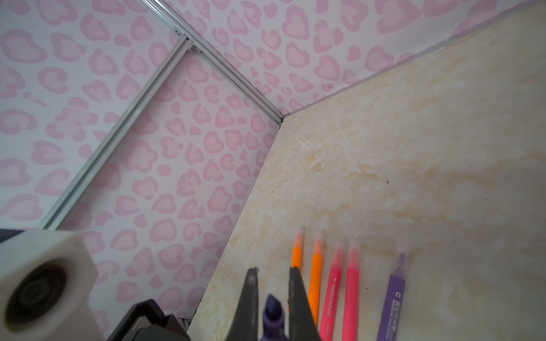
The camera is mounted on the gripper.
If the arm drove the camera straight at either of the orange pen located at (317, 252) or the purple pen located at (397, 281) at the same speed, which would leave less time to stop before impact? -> The purple pen.
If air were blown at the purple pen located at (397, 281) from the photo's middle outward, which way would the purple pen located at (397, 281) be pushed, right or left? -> Right.
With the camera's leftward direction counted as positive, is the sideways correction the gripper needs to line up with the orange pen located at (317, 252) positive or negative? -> Negative.
